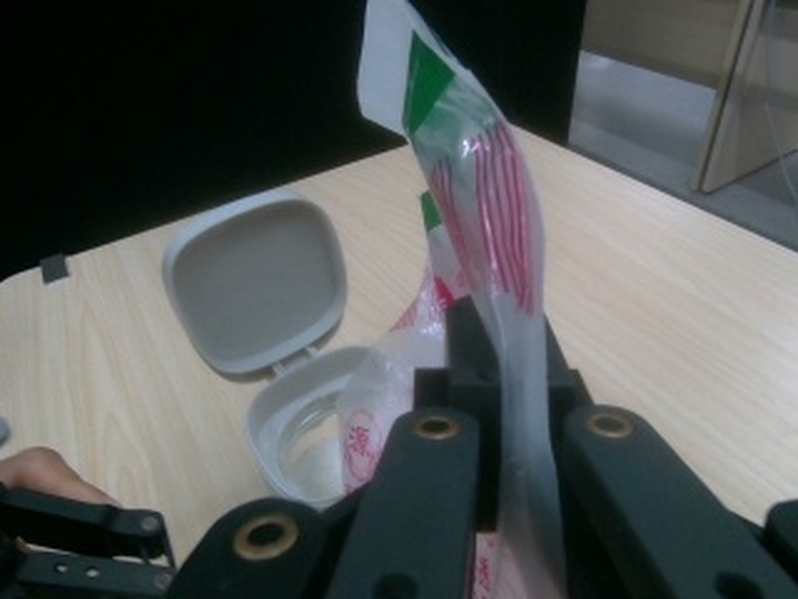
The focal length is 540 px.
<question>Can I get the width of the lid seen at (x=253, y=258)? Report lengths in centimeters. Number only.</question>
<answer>7.3</answer>
